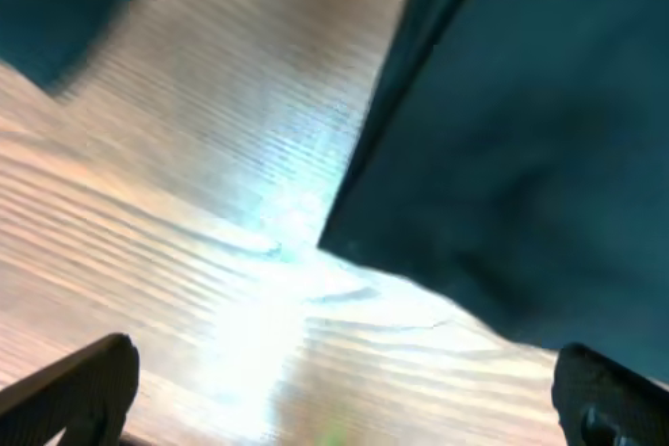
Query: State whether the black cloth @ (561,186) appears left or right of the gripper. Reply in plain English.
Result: Horizontally, the black cloth @ (561,186) is offset from the gripper to the right.
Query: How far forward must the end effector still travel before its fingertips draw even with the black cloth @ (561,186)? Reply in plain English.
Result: The black cloth @ (561,186) lies ahead of the gripper tips, along the gripper axis, by 5.4 cm.
